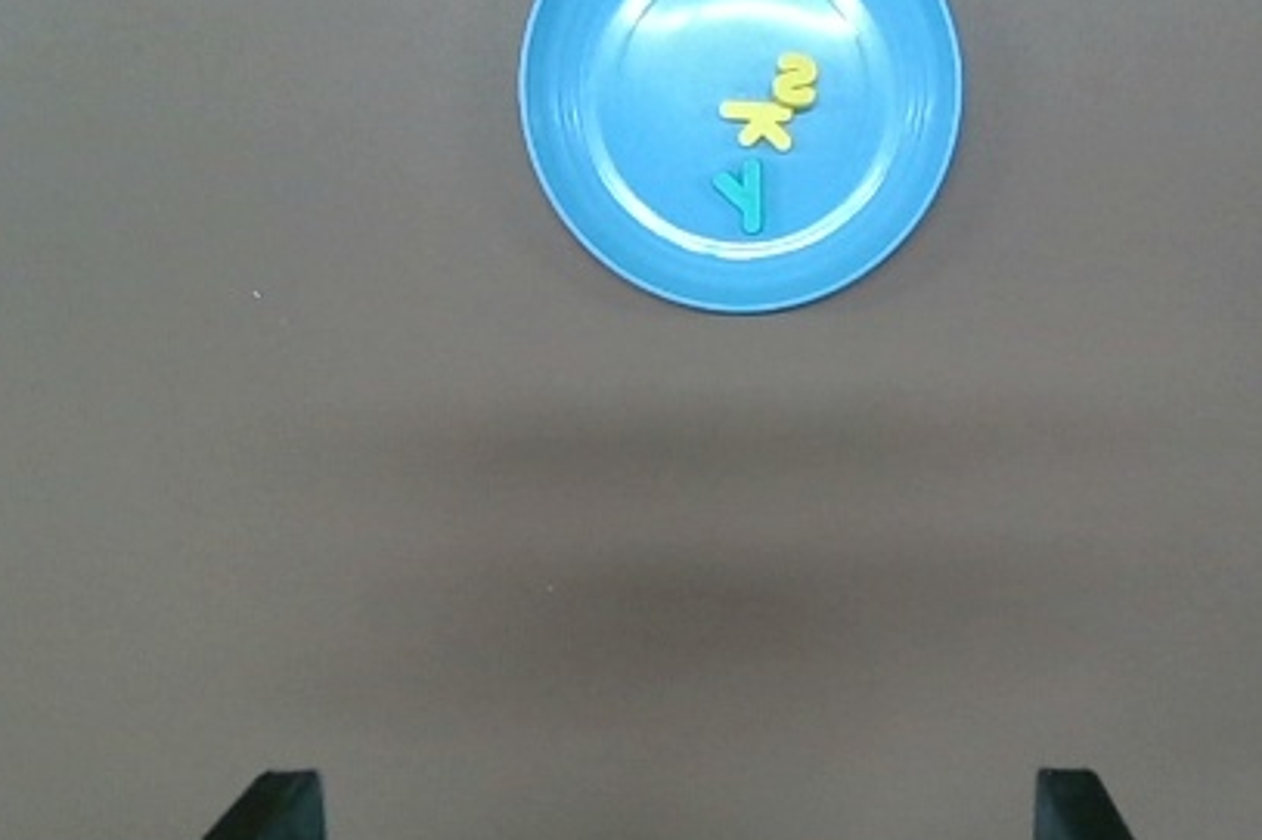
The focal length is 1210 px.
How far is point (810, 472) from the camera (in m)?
0.590
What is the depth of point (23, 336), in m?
0.580
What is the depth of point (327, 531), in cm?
59.5
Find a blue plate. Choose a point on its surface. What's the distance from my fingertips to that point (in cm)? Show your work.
Where the fingertips would meet: at (684, 796), depth ≈ 16.4 cm
Blue plate: at (739, 48), depth ≈ 54.9 cm
Ahead = object depth − fingertip depth = 54.9 − 16.4 = 38.5 cm
Right of the fingertips ≈ 0.1 cm
Down from the fingertips ≈ -19.7 cm
Distance = √(ahead² + right² + down²) = √(38.5² + 0.1² + (-19.7)²) = 43.2 cm
